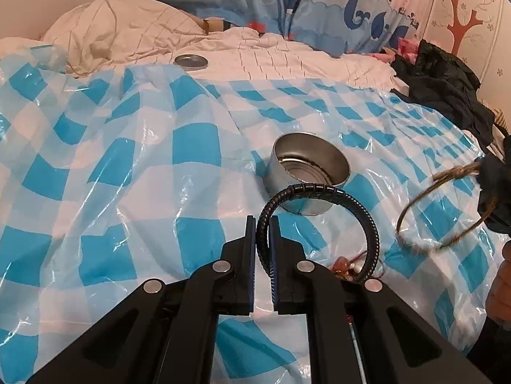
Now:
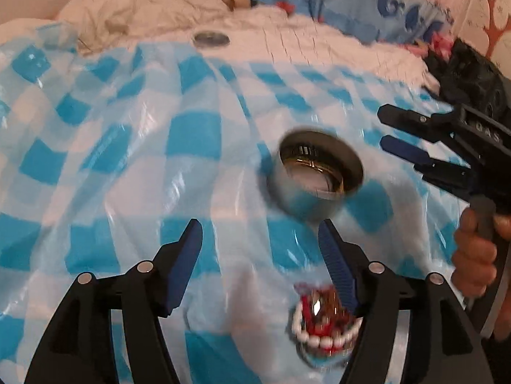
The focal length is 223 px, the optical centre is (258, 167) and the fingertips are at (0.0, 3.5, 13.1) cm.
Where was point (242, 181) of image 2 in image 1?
[242, 184]
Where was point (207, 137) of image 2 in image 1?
[208, 146]
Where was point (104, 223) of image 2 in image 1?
[118, 231]
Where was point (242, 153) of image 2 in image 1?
[238, 159]
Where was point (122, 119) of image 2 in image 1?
[124, 134]
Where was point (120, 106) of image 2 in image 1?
[119, 123]
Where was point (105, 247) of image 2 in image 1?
[120, 254]
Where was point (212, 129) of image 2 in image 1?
[211, 139]
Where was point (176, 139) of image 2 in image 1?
[180, 149]
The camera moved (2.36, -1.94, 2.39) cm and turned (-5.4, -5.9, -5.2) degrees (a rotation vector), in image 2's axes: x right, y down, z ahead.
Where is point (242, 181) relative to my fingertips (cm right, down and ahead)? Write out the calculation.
Match in image 1: (242, 184)
Lens distortion: small
Corrected for the turn = (242, 184) rotated by (5.4, 5.9, 5.2) degrees = (264, 162)
Shift in x = 264 - 242 = 22 px
Pixels from centre = 264 - 258 = 6 px
Depth = (focal length × move right - pixels from centre × move ahead) / shift = (223 × 2.36 - 6 × 2.39) / 22 = (526.28 - 14.34) / 22 = 511.94 / 22 = 23.3 cm
Right of the camera = (x - centre x) × depth / focal length = (242 - 258) × 23.3 / 223 = -1.7 cm
Down from the camera = (y - centre y) × depth / focal length = (181 - 167) × 23.3 / 223 = 1.5 cm
From the fingertips = (right, down, depth) - fingertips = (-1.7, 1.5, 23.3) - (0.0, 3.5, 13.1) = (-1.7, -2.0, 10.2) cm
Between the fingers? no
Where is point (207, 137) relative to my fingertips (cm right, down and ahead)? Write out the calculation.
Match in image 1: (208, 146)
Lens distortion: small
Corrected for the turn = (208, 146) rotated by (5.4, 5.9, 5.2) degrees = (234, 122)
Shift in x = 234 - 207 = 27 px
Pixels from centre = 234 - 258 = -24 px
Depth = (focal length × move right - pixels from centre × move ahead) / shift = (223 × 2.36 - (-24) × 2.39) / 27 = (526.28 - (-57.36)) / 27 = 583.64 / 27 = 21.6 cm
Right of the camera = (x - centre x) × depth / focal length = (207 - 258) × 21.6 / 223 = -4.9 cm
Down from the camera = (y - centre y) × depth / focal length = (137 - 167) × 21.6 / 223 = -2.9 cm
From the fingertips = (right, down, depth) - fingertips = (-4.9, -2.9, 21.6) - (0.0, 3.5, 13.1) = (-4.9, -6.4, 8.5) cm
Between the fingers? no
